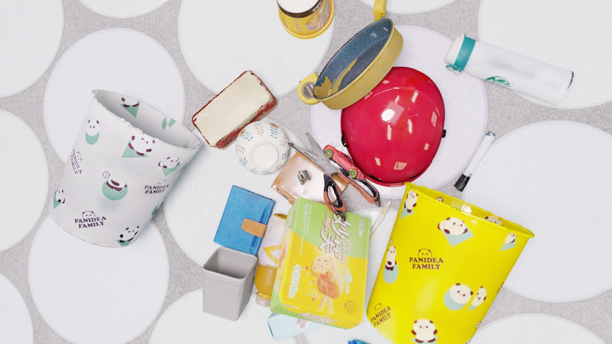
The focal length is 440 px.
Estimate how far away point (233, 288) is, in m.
0.854
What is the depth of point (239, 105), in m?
0.878
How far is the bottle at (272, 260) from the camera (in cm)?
90.6
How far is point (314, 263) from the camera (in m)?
0.783
